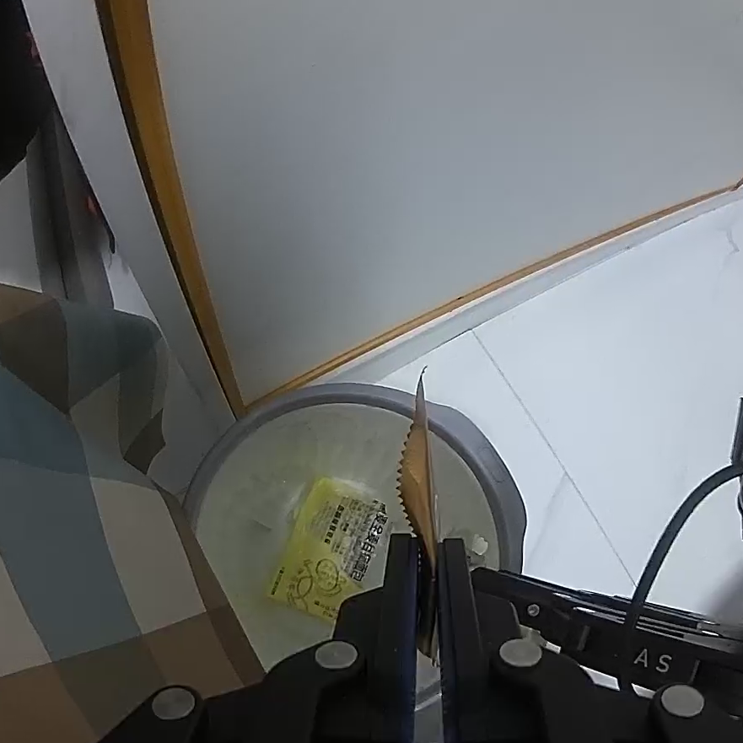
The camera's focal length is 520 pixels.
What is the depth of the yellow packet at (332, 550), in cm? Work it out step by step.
Real span ≈ 7.5 cm
Opposite edges: (290, 533), (369, 565)
Apparent span = √((369 - 290)² + (565 - 533)²) = 85 px
Depth = focal length · real span / apparent span = 520 · 7.5 / 85 = 45.9 cm
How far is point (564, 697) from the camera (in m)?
0.066
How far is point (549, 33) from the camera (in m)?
0.173
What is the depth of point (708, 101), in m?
0.311
